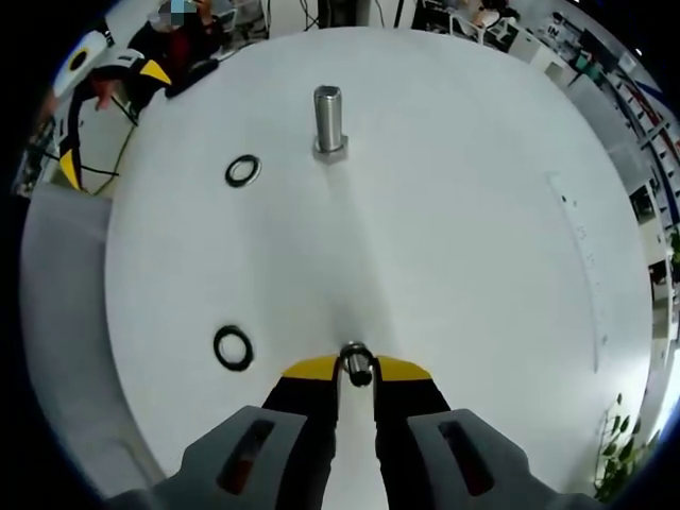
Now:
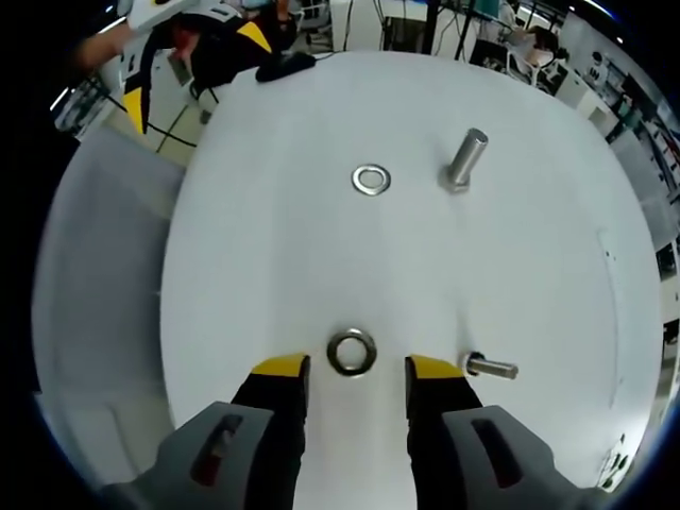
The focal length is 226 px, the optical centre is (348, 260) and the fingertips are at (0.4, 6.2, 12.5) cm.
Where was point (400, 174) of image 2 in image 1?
[270, 157]
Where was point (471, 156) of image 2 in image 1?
[330, 116]
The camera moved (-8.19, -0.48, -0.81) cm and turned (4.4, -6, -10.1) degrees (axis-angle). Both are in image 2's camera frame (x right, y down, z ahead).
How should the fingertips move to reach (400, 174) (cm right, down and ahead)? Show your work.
Same point in image 1: (270, 157)
Lens distortion: too large to triangulate
Depth by eye: about 20.0 cm
Right of the camera: about 4.9 cm
Down from the camera: about -8.1 cm
Offset = (right, down, depth) - fingertips = (4.9, -8.1, 20.0) - (0.4, 6.2, 12.5) = (4.5, -14.3, 7.5) cm
Would the fingertips close on that exact spot? no
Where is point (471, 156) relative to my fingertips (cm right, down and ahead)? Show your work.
Same point in image 1: (330, 116)
Lens distortion: too large to triangulate
Depth by eye: about 14.9 cm
Right of the camera: about 9.9 cm
Down from the camera: about -8.4 cm
Offset = (right, down, depth) - fingertips = (9.9, -8.4, 14.9) - (0.4, 6.2, 12.5) = (9.5, -14.6, 2.4) cm
Would the fingertips close on that exact spot? no
